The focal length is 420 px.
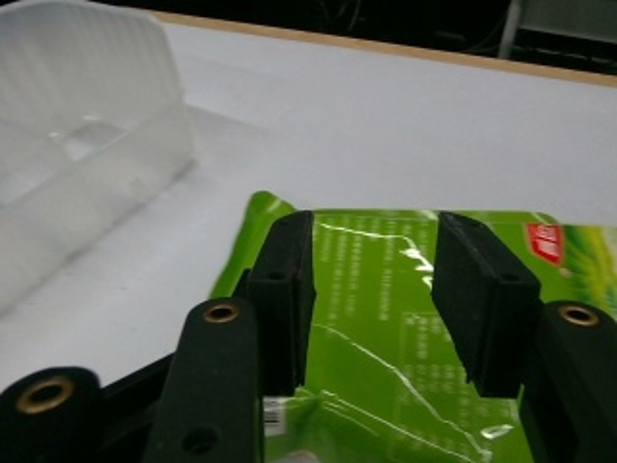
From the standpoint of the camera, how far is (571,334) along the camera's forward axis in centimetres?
6.1

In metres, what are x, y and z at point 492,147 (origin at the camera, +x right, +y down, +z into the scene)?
(0.131, -0.060, 0.288)

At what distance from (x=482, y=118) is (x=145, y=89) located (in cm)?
24.9

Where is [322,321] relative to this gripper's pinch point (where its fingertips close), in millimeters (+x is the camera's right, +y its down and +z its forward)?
(-11, 31, 65)

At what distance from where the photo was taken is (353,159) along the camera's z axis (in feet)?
0.959

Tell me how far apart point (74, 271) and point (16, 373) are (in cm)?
6.0

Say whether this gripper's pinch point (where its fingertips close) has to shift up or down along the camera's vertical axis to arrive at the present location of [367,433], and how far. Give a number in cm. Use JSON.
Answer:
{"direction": "down", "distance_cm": 6.4}

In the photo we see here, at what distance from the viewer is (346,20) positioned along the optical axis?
1700mm

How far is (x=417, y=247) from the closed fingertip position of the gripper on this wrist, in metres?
0.087

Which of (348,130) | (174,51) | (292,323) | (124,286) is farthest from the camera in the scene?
(174,51)

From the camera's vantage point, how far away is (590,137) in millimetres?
285

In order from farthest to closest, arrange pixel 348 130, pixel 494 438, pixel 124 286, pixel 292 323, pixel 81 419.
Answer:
pixel 348 130, pixel 124 286, pixel 494 438, pixel 292 323, pixel 81 419

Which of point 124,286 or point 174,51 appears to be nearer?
point 124,286

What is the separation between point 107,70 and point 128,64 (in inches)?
1.18

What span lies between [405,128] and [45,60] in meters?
0.270

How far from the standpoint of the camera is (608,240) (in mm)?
188

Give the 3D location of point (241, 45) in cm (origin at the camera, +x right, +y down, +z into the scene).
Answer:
(-6.9, -19.7, 44.8)

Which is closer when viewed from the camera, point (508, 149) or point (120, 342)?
point (120, 342)

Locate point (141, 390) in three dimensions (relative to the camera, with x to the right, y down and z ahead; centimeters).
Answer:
(-2.5, 2.4, 6.6)

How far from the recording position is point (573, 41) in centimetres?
134.9

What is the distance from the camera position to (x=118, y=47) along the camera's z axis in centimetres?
29.5

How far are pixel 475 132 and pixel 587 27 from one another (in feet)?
4.631

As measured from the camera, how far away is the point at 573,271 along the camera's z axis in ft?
0.578

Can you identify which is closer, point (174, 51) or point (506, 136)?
point (506, 136)

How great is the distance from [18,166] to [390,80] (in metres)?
0.300

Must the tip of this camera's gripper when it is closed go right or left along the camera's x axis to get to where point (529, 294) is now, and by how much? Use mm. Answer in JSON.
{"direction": "right", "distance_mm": 21}

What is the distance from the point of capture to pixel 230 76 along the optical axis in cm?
39.7
